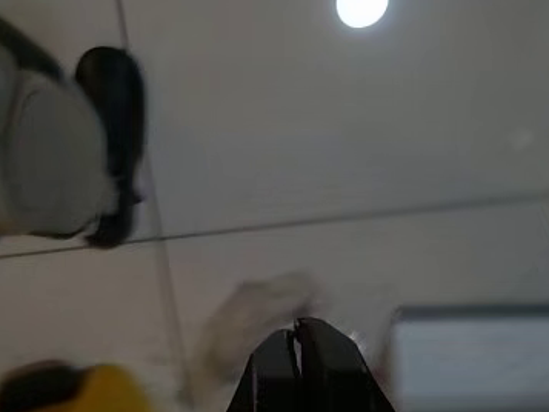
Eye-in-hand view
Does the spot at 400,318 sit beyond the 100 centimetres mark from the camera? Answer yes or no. no
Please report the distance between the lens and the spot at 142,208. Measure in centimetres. 64.6
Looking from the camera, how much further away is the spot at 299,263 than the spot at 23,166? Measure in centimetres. 39.2
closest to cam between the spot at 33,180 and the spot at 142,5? spot at 33,180
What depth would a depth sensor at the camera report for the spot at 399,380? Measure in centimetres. 69.0
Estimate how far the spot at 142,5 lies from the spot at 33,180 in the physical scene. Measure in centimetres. 35.0
